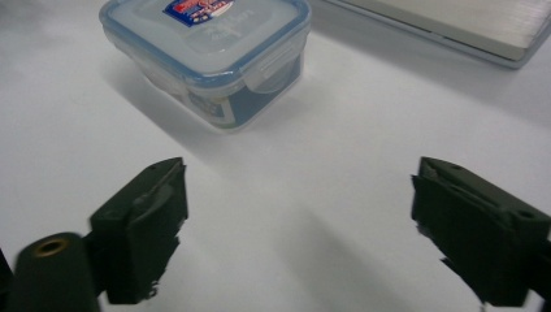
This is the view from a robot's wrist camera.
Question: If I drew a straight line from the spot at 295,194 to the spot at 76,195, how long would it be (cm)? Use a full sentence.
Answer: The estimated distance from the spot at 76,195 to the spot at 295,194 is 13.1 centimetres.

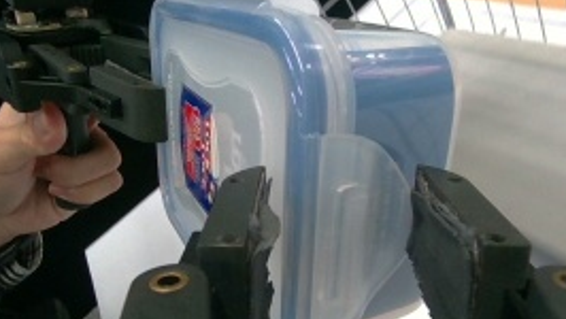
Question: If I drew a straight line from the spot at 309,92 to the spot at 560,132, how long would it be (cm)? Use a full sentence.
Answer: The estimated distance from the spot at 560,132 to the spot at 309,92 is 27.9 centimetres.

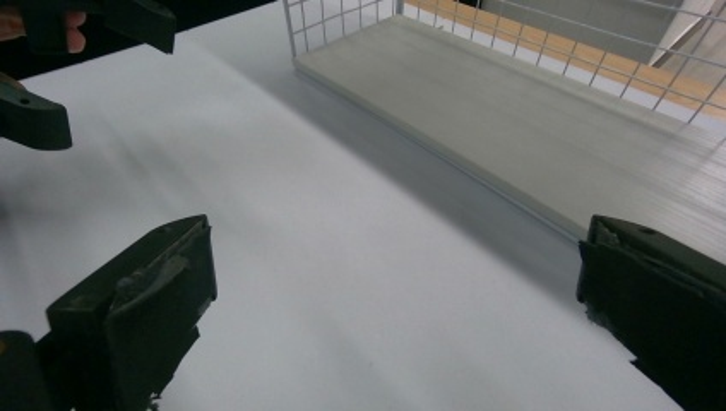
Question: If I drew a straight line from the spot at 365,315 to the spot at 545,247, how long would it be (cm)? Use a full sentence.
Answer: The estimated distance from the spot at 545,247 to the spot at 365,315 is 12.1 centimetres.

